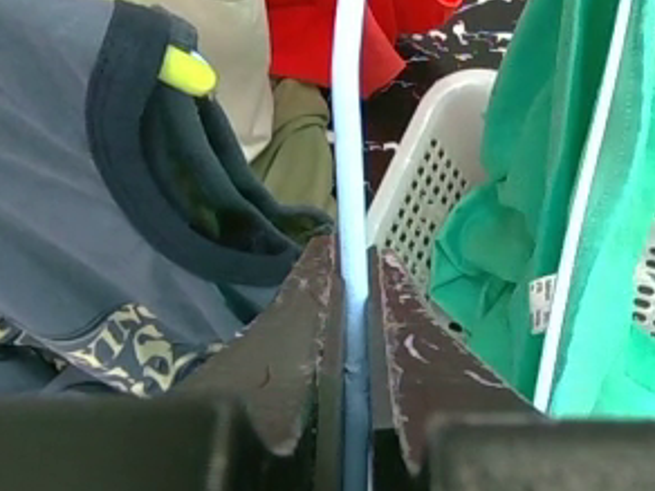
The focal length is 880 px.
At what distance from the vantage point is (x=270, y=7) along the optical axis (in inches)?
27.25

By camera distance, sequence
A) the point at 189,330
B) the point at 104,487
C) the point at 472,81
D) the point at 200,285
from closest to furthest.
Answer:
the point at 104,487
the point at 200,285
the point at 189,330
the point at 472,81

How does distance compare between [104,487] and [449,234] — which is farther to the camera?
[449,234]

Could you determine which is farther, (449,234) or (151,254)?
(449,234)

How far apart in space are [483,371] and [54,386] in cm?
52.8

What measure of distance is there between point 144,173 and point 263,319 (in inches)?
8.75

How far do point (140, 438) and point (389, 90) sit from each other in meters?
0.663

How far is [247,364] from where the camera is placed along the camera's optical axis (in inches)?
3.64

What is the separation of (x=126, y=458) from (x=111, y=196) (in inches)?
11.62

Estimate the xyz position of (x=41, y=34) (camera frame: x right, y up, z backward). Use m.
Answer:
(-0.079, 0.058, -0.240)

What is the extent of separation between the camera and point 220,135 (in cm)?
35.8

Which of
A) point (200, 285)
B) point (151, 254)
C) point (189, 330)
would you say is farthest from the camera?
point (189, 330)

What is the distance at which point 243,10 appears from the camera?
0.464 meters

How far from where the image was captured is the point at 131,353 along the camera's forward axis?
0.477 m

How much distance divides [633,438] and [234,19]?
453 mm

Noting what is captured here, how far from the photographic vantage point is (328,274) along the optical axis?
122 millimetres

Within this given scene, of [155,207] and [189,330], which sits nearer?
[155,207]

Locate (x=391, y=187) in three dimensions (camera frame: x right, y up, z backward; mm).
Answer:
(40, 37, -538)

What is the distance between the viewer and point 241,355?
0.310ft

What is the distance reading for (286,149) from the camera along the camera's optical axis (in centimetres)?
64.5

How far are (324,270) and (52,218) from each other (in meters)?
0.258

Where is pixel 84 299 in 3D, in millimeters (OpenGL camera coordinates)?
(-118, -25, -437)

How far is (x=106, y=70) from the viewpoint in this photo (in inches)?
9.68
